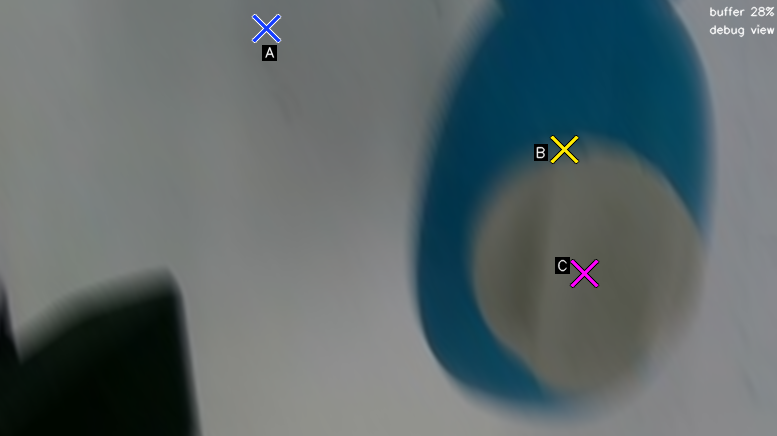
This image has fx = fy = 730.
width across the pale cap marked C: 33 millimeters.
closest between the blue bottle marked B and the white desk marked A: The blue bottle.
